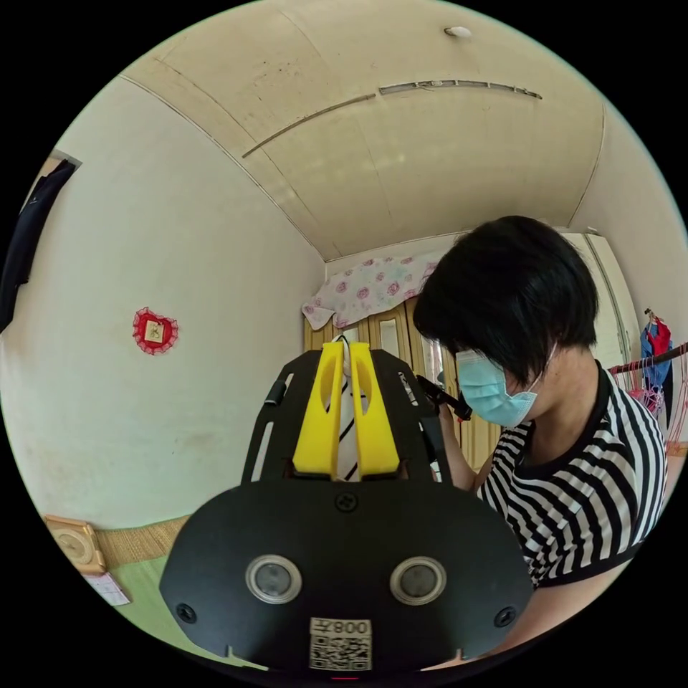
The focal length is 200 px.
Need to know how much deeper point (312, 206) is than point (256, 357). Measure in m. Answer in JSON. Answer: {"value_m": 0.37}
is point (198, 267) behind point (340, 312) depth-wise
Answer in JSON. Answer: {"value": false}
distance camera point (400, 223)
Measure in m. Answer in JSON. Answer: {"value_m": 2.60}
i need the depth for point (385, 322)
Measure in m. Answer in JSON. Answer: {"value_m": 2.33}
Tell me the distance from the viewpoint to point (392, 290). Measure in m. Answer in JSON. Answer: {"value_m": 2.26}
